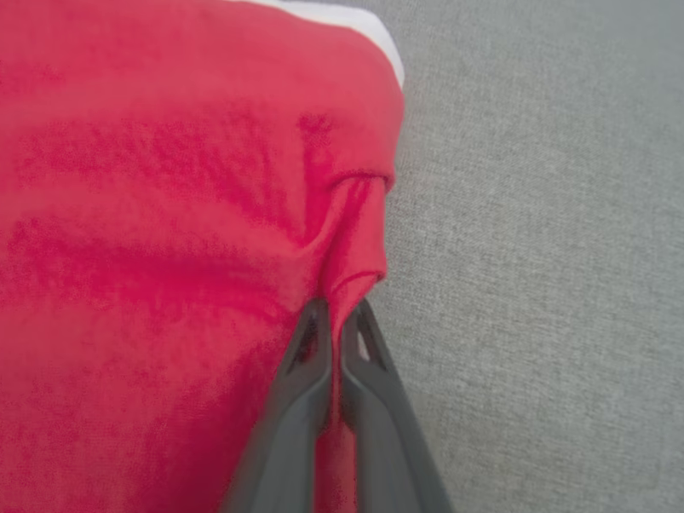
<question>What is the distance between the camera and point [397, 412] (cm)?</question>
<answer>7.1</answer>
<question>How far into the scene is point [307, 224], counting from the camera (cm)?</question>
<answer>12.1</answer>
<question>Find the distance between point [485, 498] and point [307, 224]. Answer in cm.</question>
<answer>9.9</answer>
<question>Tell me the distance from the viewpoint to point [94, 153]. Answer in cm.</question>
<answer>11.4</answer>
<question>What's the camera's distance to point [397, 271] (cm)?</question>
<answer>14.0</answer>
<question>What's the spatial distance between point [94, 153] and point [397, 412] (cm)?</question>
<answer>10.5</answer>
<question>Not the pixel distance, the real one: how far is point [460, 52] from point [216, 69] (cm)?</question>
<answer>9.7</answer>
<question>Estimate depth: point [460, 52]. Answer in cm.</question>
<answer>16.3</answer>
